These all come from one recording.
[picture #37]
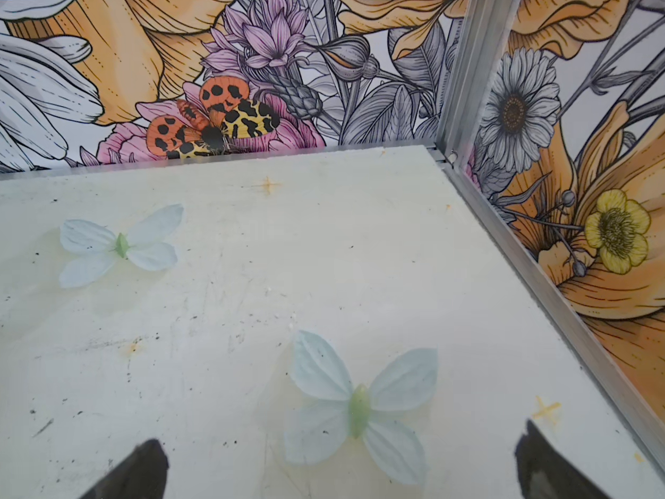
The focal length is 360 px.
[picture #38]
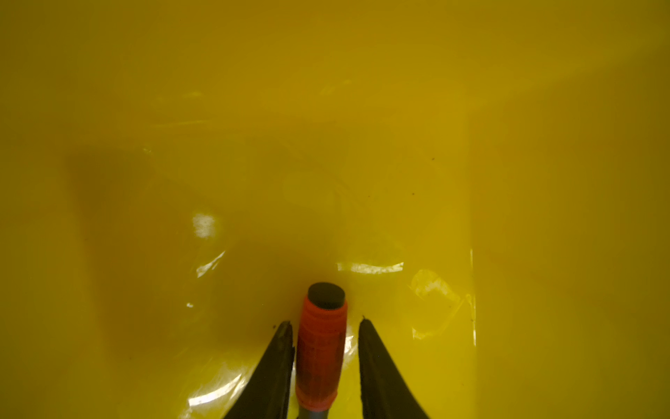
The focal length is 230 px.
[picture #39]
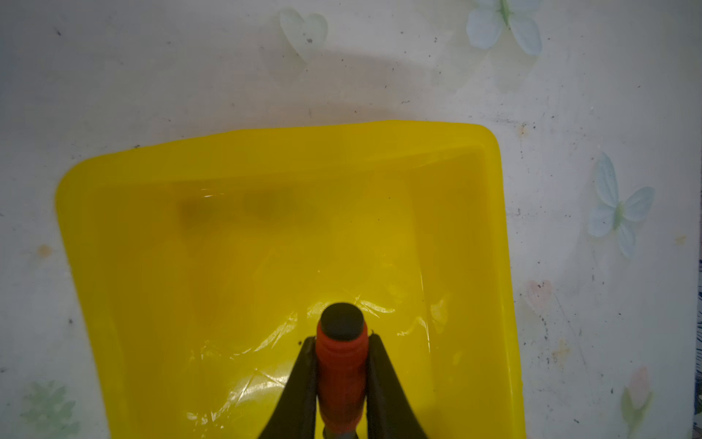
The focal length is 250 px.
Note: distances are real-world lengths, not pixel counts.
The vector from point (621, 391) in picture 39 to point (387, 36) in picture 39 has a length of 43 cm.
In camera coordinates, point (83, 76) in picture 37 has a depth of 36 cm.
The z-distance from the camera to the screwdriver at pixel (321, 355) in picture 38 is 9 cm.
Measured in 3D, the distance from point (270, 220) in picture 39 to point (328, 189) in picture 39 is 4 cm.
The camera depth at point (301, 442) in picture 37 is 21 cm.
